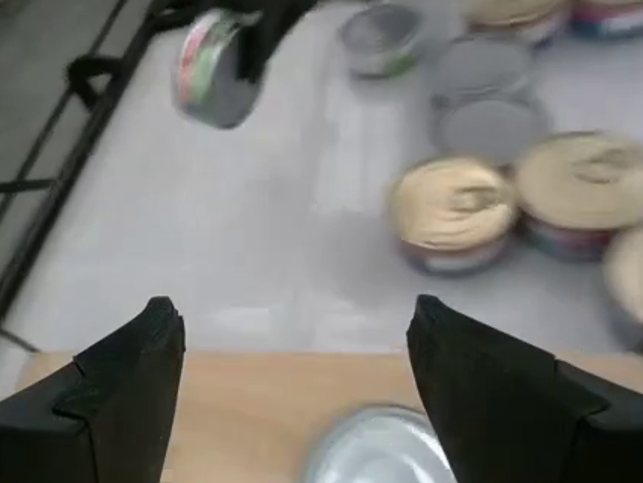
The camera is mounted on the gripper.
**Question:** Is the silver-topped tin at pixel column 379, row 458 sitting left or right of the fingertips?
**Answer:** right

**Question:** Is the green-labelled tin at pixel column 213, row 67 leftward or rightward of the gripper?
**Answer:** left

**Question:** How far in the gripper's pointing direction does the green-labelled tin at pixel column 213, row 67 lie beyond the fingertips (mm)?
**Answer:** 265 mm

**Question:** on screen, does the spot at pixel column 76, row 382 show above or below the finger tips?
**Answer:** below

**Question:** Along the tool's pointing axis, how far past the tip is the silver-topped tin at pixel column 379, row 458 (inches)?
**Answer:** 3.7 in

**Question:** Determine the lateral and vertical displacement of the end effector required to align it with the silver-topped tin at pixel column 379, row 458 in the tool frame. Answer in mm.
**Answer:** right by 55 mm, then down by 131 mm

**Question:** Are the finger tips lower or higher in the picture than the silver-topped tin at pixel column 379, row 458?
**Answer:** higher

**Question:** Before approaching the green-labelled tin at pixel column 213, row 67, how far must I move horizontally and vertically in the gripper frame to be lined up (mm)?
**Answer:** left by 36 mm, then up by 52 mm

